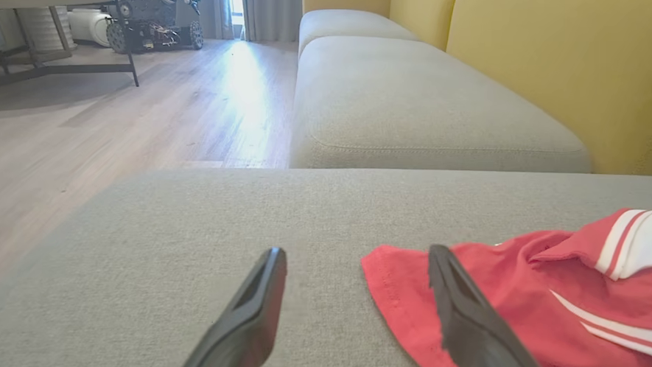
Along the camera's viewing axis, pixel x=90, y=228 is 35cm out.
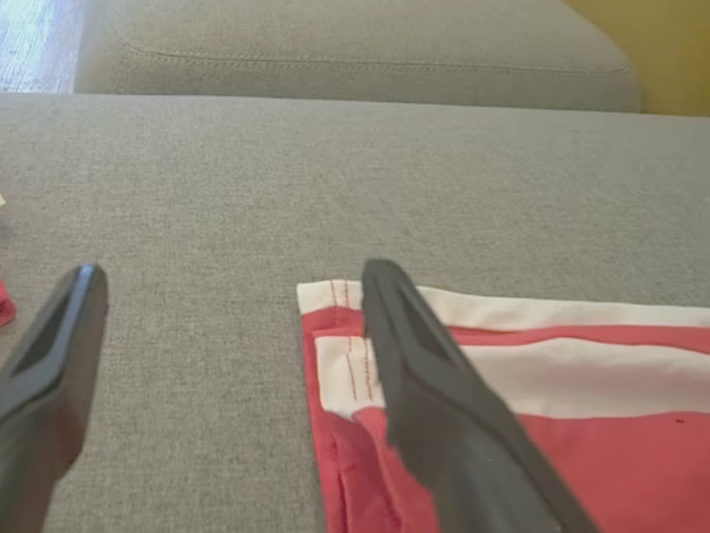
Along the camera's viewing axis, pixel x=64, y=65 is 121cm out.
